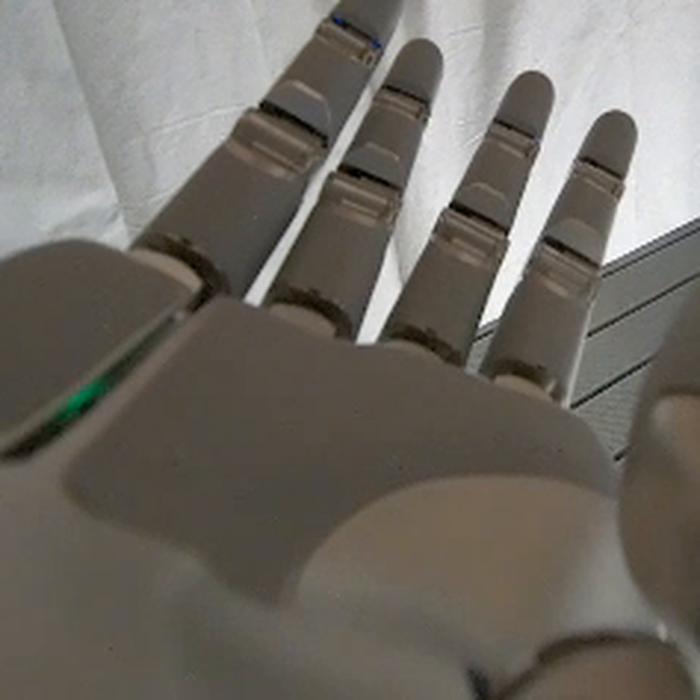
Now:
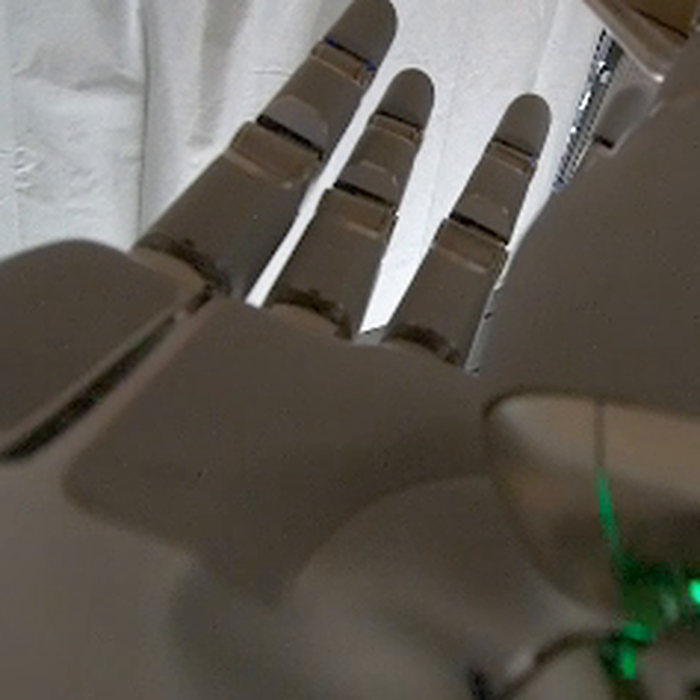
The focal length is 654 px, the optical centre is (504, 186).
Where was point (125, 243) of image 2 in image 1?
hidden
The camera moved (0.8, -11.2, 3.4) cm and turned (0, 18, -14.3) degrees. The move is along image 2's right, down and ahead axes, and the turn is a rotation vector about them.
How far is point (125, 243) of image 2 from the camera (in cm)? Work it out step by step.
Match in image 1: hidden, so can't triangulate
Depth ~ 79.7 cm
